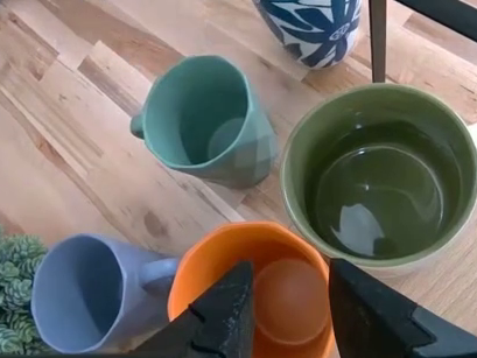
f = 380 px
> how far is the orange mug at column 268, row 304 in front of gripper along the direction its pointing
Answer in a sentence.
Ignoring sideways offset, the orange mug at column 268, row 304 is ahead of the fingertips along the gripper's pointing direction by 13.8 centimeters.
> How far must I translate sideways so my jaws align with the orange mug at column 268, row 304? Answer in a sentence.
The left/right gap between the gripper fingers and the orange mug at column 268, row 304 measures 0.3 centimeters left.
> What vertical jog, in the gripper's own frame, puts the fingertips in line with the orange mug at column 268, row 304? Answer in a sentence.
The vertical component of the orange mug at column 268, row 304's offset from the gripper axis, in the wrist image, is 10.5 centimeters down.
